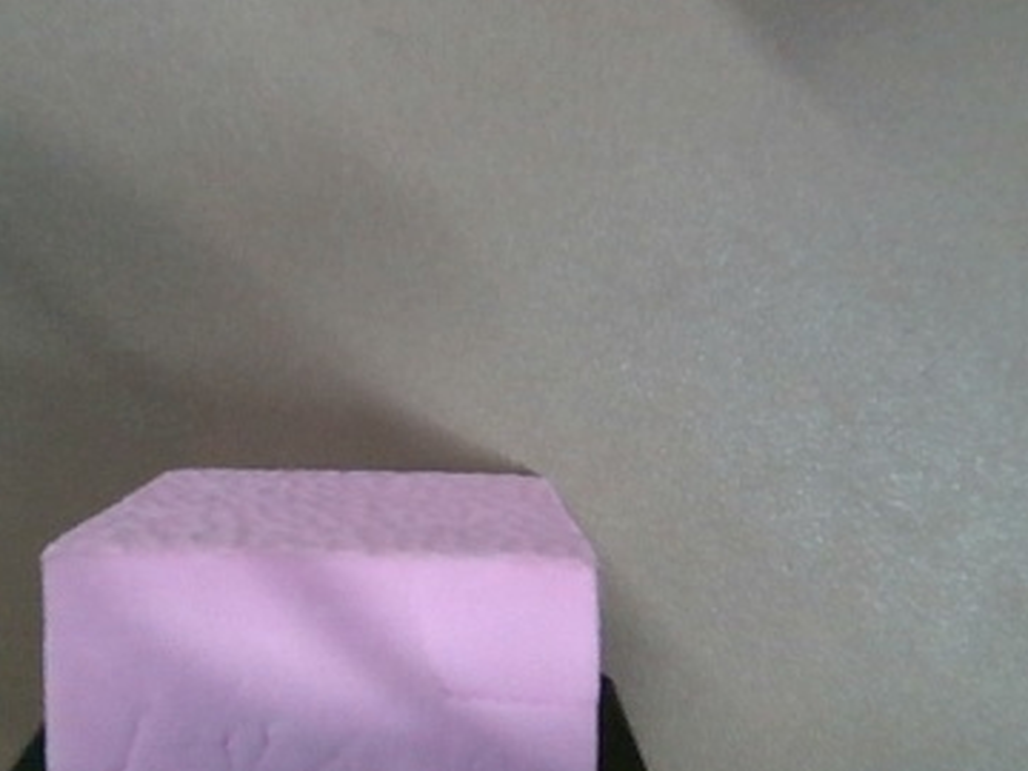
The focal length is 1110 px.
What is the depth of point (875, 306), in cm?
17.3
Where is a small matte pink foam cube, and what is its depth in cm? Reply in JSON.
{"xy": [324, 681], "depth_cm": 11.4}
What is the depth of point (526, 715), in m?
0.113
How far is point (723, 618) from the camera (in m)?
0.174
